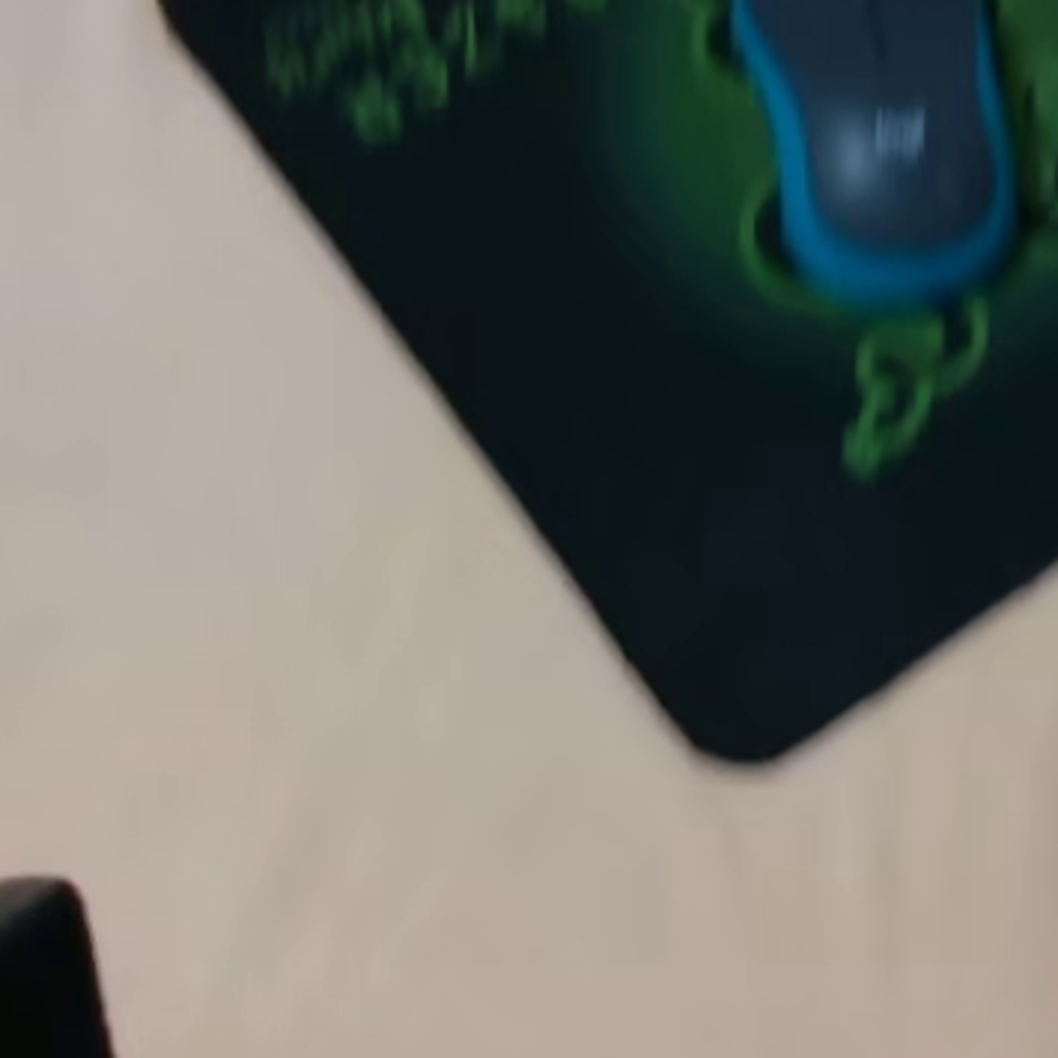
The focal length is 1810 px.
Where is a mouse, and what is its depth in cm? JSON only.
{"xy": [859, 22], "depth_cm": 41.9}
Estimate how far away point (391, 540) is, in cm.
43.0
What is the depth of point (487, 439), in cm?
43.4
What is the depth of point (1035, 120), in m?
0.450
